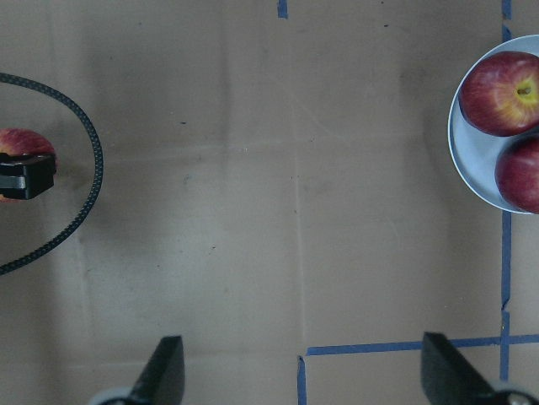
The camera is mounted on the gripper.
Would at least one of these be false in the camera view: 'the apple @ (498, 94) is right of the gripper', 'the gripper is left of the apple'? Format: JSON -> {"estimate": "no"}
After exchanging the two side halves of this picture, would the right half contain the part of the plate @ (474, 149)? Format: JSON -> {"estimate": "no"}
